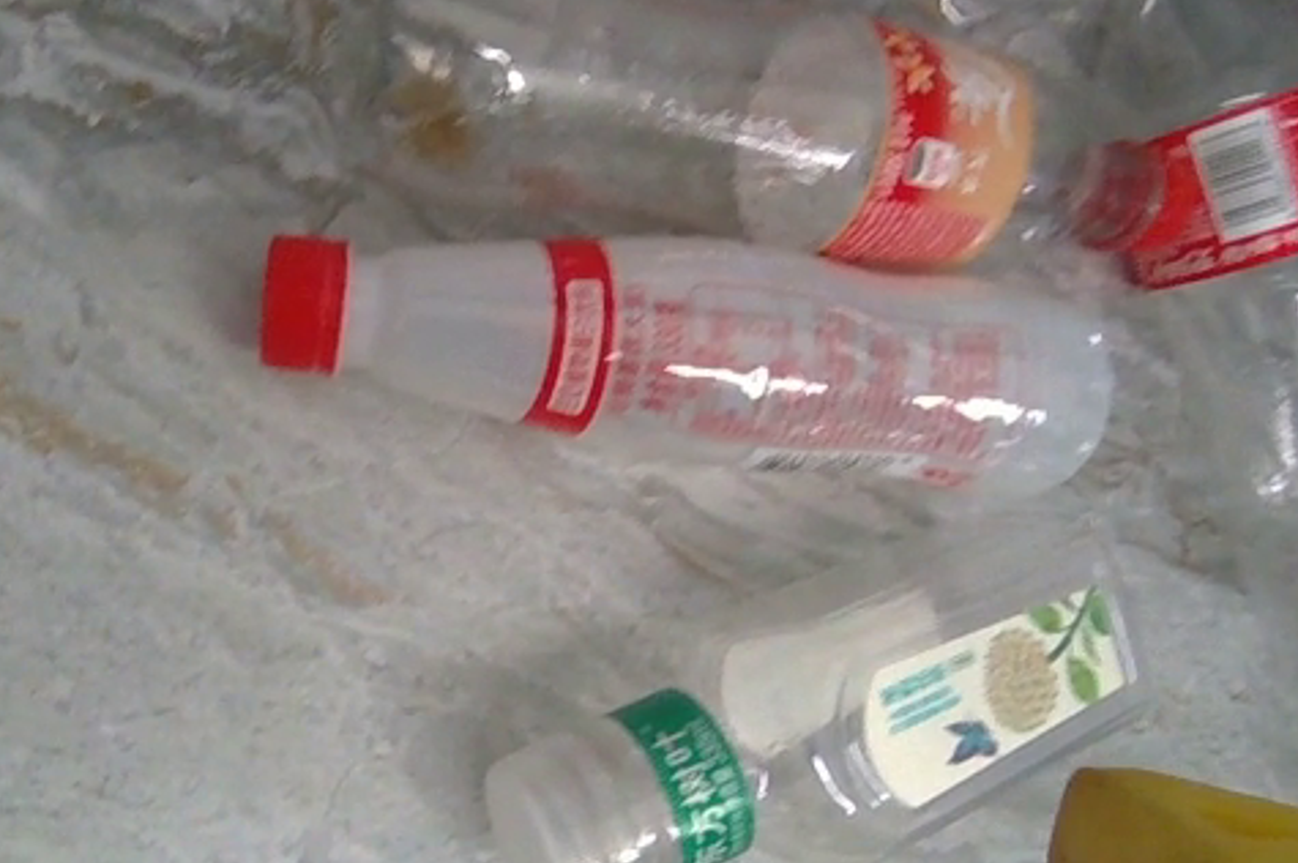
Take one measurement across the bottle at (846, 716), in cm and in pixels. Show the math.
True span ~ 16.4 cm
Endpoints: (500, 855), (1124, 605)
Span in pixels = sqrt((1124 - 500)**2 + (855 - 605)**2) = 672 px
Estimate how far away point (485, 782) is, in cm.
24.5
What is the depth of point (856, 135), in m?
0.25
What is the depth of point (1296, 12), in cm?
34.5
